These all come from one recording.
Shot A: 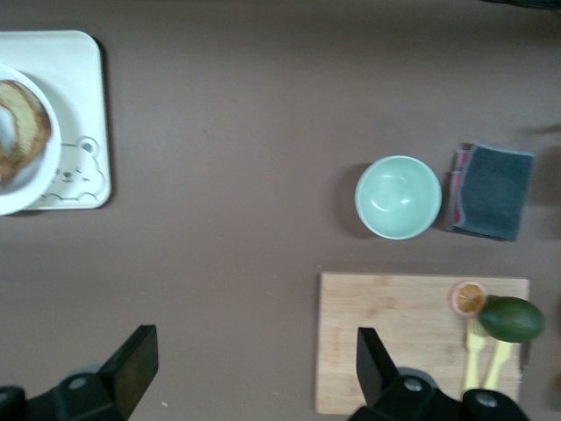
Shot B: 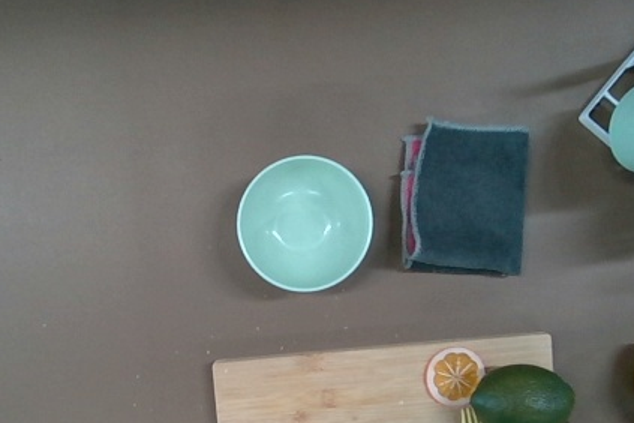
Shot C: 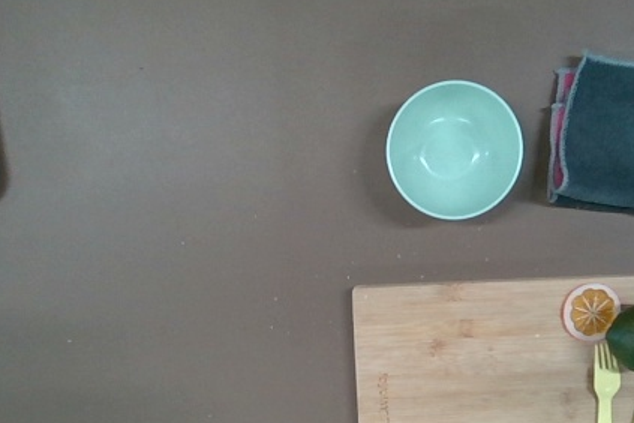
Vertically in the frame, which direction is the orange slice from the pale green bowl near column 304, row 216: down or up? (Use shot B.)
down
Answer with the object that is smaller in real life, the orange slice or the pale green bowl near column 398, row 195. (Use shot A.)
orange slice
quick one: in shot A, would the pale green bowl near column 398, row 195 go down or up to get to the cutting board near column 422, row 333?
down
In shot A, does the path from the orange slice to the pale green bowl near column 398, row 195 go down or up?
up
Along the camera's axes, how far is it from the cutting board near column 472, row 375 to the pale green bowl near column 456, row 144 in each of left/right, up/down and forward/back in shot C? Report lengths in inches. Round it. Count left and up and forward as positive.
[1, 9, -1]
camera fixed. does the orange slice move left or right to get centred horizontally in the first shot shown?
left
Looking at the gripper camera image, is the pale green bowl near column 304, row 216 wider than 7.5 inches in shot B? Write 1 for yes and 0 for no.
0
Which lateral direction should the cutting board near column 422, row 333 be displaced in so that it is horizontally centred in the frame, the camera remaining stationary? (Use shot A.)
left
